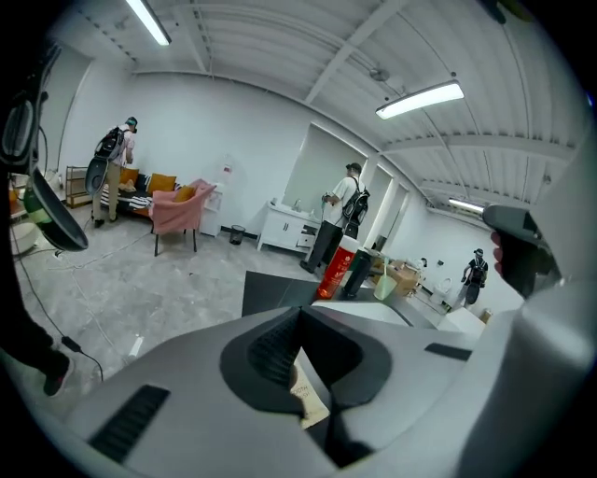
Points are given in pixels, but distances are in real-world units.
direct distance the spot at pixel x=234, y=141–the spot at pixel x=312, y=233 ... 214cm
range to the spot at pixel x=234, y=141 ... 200cm
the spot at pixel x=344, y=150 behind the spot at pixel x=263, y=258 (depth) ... 48cm
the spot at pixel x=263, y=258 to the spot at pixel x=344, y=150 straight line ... 271cm
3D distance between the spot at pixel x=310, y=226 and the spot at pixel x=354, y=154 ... 197cm
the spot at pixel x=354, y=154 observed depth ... 274cm
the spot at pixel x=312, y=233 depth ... 253cm
